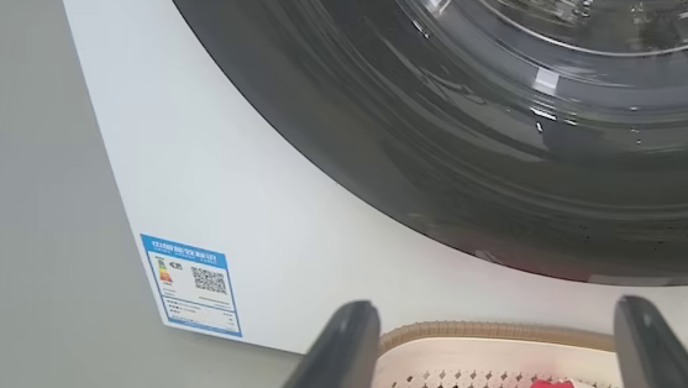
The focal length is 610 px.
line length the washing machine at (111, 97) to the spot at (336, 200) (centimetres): 15.6
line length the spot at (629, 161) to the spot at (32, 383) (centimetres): 53.4
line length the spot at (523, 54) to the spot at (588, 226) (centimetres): 10.7
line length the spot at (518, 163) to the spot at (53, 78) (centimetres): 79.4
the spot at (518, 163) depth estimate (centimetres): 33.7
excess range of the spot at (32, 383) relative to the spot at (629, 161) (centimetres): 26.9
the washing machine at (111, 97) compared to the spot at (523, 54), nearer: spot at (523, 54)
